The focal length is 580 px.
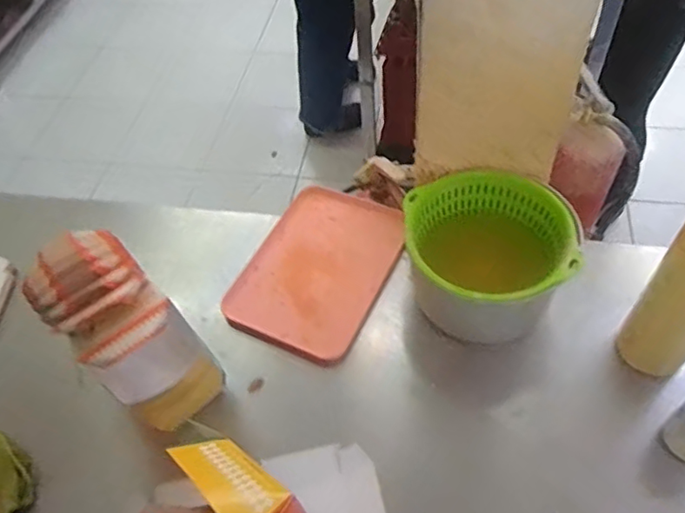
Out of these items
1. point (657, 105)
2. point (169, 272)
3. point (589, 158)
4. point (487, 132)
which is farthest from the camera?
point (657, 105)

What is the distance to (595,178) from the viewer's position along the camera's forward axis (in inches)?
37.53

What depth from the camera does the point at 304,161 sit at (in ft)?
7.879

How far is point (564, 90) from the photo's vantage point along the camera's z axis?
74.3 centimetres

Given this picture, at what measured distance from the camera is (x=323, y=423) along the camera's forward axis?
862 millimetres

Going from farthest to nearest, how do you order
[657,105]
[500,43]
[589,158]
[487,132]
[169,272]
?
1. [657,105]
2. [169,272]
3. [589,158]
4. [487,132]
5. [500,43]

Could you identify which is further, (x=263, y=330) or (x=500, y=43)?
(x=263, y=330)

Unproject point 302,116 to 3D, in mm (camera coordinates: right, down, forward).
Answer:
(-170, -587, 2423)

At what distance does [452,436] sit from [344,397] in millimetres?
166

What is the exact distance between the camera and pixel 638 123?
5.340 ft

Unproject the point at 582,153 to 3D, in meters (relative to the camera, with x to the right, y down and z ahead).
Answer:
(0.392, -0.169, 0.939)

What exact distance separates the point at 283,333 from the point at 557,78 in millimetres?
532

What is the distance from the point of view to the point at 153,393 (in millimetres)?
680

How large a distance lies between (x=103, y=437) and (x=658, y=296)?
2.526ft

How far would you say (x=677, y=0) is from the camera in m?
1.416

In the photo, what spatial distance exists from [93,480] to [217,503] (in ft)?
1.691

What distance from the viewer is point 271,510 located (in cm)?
37.4

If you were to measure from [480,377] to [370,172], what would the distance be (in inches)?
16.43

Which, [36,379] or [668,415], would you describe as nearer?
[668,415]

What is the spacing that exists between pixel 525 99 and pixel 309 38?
1.680 m

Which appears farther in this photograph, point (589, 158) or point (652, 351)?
point (589, 158)

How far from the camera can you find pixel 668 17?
1440mm

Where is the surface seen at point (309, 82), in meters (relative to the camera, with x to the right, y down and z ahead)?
(-0.136, -0.712, 2.355)
